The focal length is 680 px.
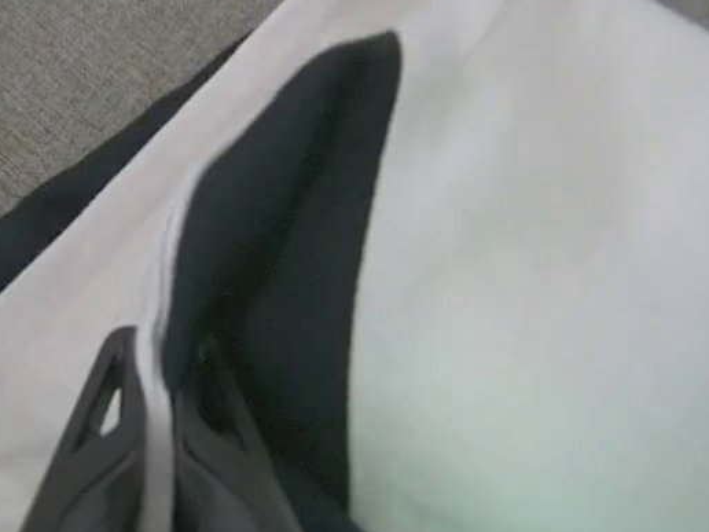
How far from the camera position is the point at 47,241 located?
138mm

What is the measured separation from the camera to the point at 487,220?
0.150 m

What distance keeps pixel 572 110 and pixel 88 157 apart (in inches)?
4.09

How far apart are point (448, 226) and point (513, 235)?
0.041 feet

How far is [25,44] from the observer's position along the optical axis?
0.492 feet

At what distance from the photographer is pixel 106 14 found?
0.155 m

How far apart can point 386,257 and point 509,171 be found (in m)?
0.032

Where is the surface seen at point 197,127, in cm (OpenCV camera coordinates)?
(-3.3, -3.0, 14.4)

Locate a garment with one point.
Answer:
(634,238)

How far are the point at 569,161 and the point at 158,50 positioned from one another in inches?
3.62

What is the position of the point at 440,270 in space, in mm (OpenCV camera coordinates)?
(16, 1, 145)

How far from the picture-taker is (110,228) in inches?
5.16

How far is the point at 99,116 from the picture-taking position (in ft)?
0.483

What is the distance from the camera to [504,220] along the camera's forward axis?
5.92 inches

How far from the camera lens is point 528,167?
0.155 meters
